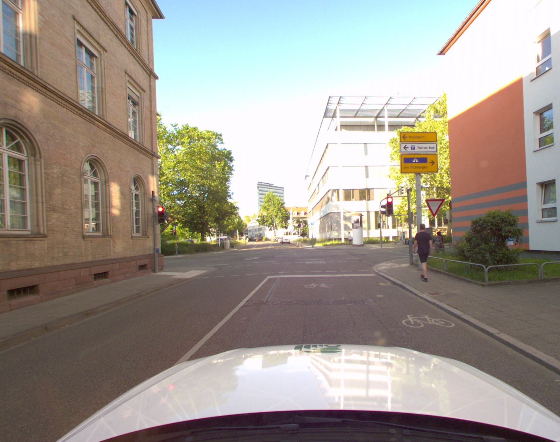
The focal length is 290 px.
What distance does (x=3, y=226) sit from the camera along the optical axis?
7.96 meters

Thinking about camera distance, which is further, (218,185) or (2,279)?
(218,185)

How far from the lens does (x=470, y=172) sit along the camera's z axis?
1434cm

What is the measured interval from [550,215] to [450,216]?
7524 mm

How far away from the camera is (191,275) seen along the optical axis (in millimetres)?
13778

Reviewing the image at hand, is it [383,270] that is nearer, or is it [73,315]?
[73,315]

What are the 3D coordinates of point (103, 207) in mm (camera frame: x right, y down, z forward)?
(-6467, -449, 11656)

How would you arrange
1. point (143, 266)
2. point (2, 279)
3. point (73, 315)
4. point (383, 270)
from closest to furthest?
point (73, 315), point (2, 279), point (383, 270), point (143, 266)

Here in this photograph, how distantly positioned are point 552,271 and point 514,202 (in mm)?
5651

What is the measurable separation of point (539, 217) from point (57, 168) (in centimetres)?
1675

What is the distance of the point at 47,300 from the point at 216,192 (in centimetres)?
2680

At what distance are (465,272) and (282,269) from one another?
7658 mm

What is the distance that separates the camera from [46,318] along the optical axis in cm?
663

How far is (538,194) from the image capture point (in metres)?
10.2

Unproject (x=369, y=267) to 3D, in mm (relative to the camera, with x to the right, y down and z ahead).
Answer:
(4353, 2215, 13283)

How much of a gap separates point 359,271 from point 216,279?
19.8 feet

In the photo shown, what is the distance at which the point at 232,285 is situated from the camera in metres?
9.88

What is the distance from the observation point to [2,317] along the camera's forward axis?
6.85 meters

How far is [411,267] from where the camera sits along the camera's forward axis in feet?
37.4

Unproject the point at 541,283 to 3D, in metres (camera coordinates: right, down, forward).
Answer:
(6.62, 1.57, 6.42)

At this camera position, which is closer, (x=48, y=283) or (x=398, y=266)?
(x=48, y=283)

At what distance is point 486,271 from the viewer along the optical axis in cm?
697

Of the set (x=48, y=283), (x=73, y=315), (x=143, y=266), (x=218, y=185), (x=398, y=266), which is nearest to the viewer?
(x=73, y=315)
